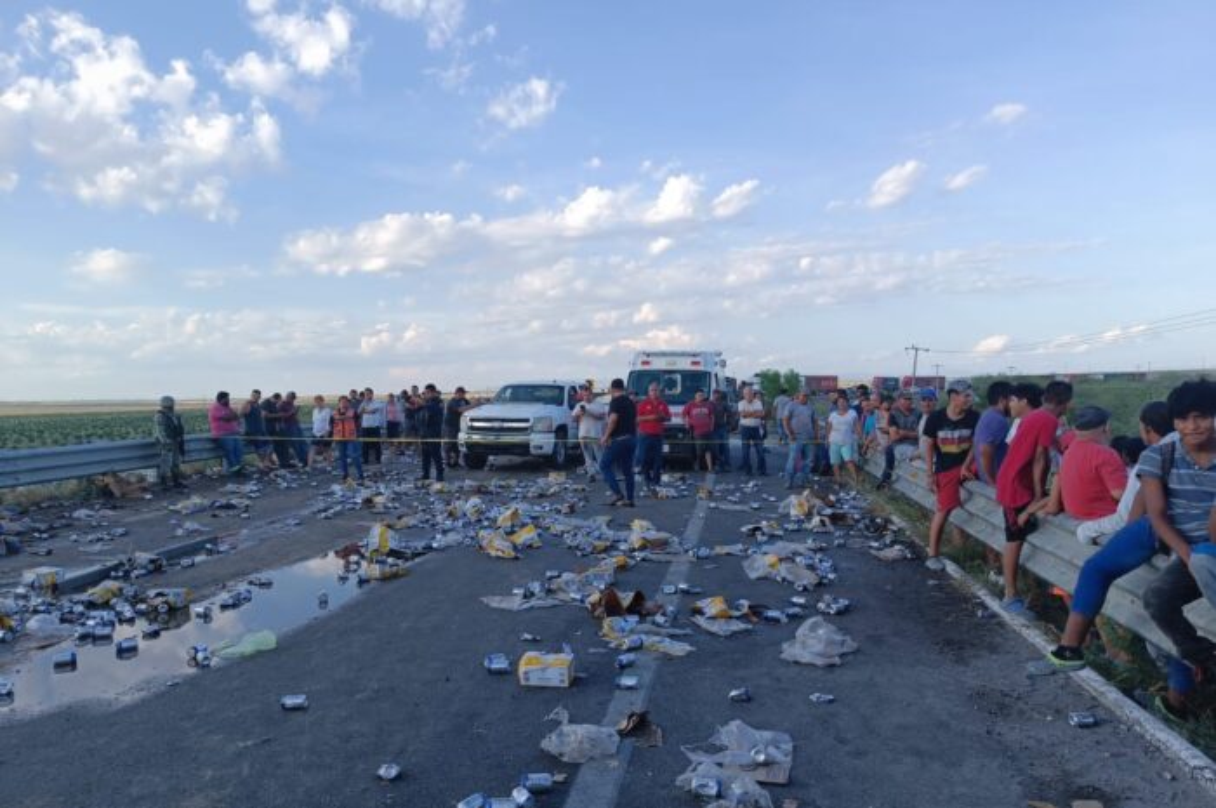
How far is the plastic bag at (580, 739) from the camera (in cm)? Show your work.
Opposite edges: (547, 718), (618, 746)
Physical size ~ 37.2 cm
Size in pixels = sqrt((618 - 547)**2 + (746 - 718)**2) = 76 px
Focal length ~ 860 px
Depth = focal length * physical size / size in pixels = 860 * 37.2 / 76 = 420.9 cm
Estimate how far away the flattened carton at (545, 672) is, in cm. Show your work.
Opposite edges: (516, 668), (574, 670)
Physical size ~ 34.5 cm
Size in pixels = sqrt((574 - 516)**2 + (670 - 668)**2) = 58 px
Depth = focal length * physical size / size in pixels = 860 * 34.5 / 58 = 511.6 cm
